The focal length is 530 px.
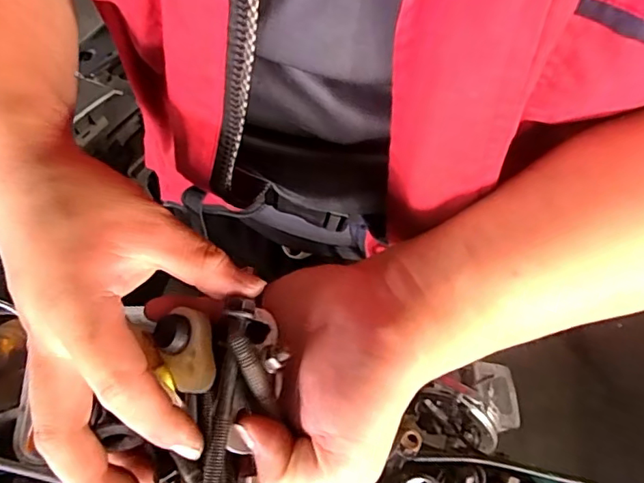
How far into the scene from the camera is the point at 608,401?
1.306 meters

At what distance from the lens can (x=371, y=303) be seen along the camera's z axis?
9.39 inches

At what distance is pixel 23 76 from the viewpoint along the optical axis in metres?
0.239

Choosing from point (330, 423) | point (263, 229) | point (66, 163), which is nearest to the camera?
point (330, 423)

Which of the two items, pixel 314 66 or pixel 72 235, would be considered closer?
pixel 72 235

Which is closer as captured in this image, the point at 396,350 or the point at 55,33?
the point at 396,350

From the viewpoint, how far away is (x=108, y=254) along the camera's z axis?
0.216m

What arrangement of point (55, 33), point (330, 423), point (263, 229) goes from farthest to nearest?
point (263, 229)
point (55, 33)
point (330, 423)

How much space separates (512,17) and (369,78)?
0.251 feet

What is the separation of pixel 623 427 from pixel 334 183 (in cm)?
126.1

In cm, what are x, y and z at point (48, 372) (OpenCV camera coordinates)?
(-11.4, 5.5, 21.3)

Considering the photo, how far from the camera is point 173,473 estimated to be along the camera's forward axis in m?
0.233

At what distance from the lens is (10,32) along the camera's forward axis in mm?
246

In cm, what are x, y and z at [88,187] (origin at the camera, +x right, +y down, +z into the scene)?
(-10.4, -2.4, 22.7)

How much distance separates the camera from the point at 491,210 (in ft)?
0.839

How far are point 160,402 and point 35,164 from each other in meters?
0.118

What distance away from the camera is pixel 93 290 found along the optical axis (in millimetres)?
206

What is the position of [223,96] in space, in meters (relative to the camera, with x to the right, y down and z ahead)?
(-0.046, -0.066, 0.237)

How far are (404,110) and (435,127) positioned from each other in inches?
0.80

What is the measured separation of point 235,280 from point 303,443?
7.5 cm

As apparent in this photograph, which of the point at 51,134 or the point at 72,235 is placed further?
the point at 51,134

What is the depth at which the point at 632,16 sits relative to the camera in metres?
0.176

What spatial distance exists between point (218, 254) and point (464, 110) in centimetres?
12.0
